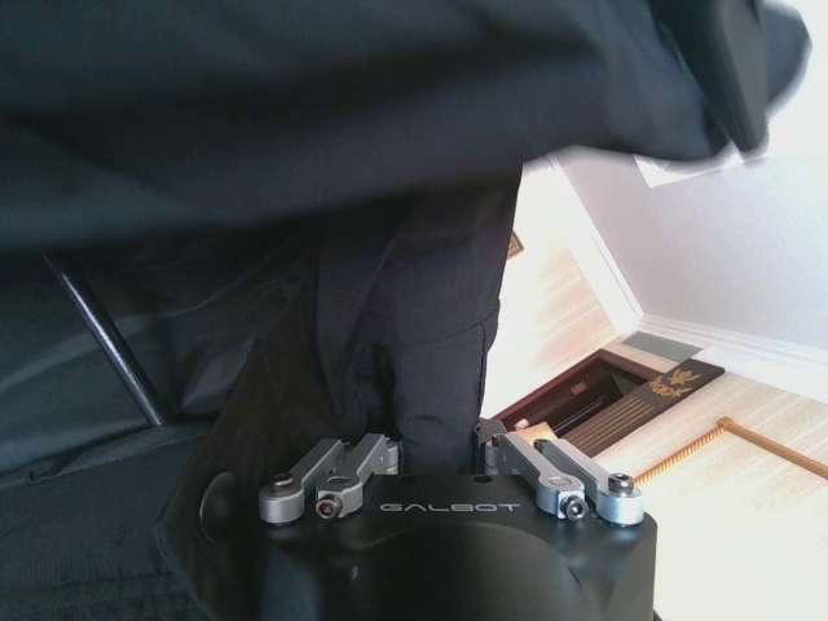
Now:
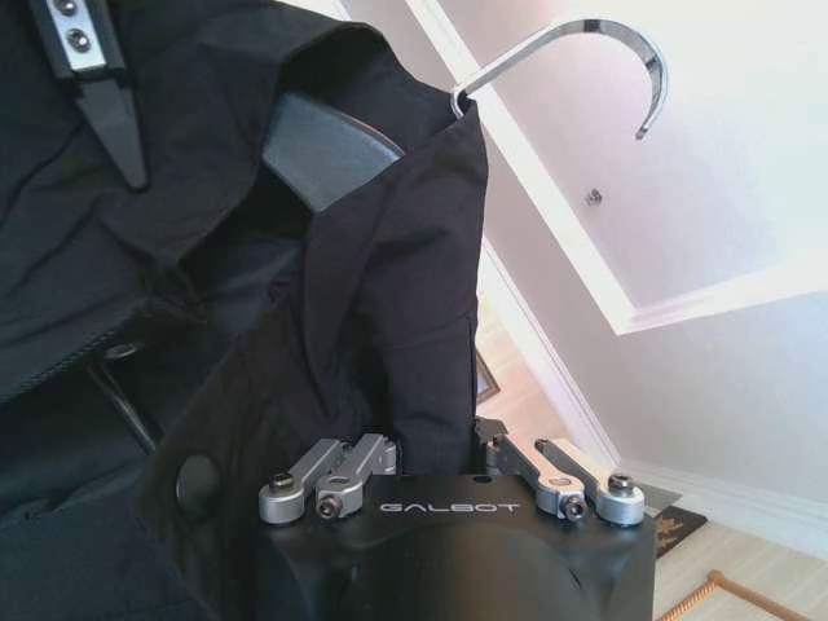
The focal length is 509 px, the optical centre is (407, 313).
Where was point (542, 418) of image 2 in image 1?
[566, 275]
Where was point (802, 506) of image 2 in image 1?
[824, 357]
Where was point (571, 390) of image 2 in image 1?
[597, 246]
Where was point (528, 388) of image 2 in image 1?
[552, 246]
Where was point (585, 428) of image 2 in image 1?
[609, 285]
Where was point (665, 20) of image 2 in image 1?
out of view
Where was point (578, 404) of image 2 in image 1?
[604, 261]
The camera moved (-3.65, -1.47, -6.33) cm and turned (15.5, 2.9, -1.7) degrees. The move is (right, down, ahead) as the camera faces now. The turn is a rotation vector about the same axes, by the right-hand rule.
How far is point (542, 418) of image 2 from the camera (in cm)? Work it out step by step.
Match in image 1: (566, 275)
Lens distortion: small
With the camera's turn undone = (566, 275) rotated by (-15.5, -2.9, 1.7) degrees = (540, 418)
Shift in x = 540 - 542 = -2 px, too small to triangulate
Depth ≈ 380.9 cm
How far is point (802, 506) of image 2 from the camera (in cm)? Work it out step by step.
Match in image 1: (824, 357)
Lens distortion: small
With the camera's turn undone = (824, 357) rotated by (-15.5, -2.9, 1.7) degrees = (804, 511)
Shift in y = 511 - 506 = 5 px, too small to triangulate
Depth ≈ 225.6 cm
